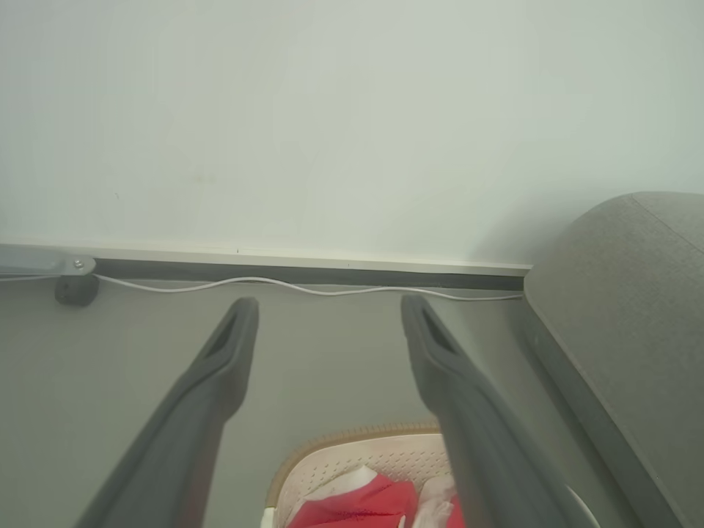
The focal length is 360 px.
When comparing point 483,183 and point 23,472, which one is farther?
point 483,183

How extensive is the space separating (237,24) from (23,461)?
1.897 ft

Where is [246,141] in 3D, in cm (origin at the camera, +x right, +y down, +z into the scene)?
(-15.0, -17.5, 51.0)

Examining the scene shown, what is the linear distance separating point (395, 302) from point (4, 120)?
2.192 feet

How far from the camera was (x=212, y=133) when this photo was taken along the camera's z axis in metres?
0.495

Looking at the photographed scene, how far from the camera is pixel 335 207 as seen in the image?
2.019 ft

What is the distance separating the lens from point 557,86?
53.2cm

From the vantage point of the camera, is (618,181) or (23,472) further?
(618,181)

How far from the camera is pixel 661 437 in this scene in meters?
0.412

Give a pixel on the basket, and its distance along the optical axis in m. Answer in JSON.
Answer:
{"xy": [343, 452], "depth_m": 0.351}

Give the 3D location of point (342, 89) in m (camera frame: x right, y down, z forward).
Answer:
(-0.012, -0.234, 0.486)

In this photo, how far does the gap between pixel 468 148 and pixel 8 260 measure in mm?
737

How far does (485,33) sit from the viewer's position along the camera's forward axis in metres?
0.468

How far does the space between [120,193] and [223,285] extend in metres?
0.227

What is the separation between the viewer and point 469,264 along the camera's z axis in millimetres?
772

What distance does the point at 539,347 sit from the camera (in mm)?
637

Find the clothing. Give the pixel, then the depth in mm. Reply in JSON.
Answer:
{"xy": [364, 505], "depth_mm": 354}

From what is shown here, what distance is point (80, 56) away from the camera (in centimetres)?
40.3

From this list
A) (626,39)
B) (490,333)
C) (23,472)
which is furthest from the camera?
(490,333)

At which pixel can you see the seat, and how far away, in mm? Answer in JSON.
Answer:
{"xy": [672, 330], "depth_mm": 416}
